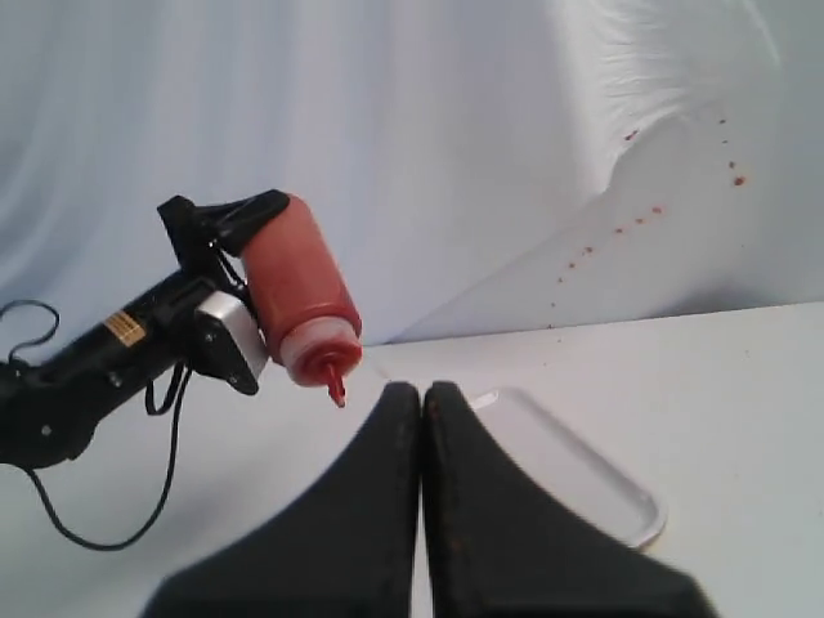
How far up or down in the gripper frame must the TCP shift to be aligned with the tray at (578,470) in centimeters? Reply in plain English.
Nudge it 25.4 centimetres down.
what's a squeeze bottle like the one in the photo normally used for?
It's normally used for dispensing sauces such as ketchup.
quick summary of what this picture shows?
A black robot arm holds a red container nozzle-down near a shallow white tray on a pale table, with a white sheet marked by red spots behind.
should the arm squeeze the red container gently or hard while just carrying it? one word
Gently
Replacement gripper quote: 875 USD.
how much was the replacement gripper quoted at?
The replacement gripper was quoted at 875 USD.
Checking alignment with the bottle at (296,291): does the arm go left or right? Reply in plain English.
Left!
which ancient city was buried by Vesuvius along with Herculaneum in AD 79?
Pompeii
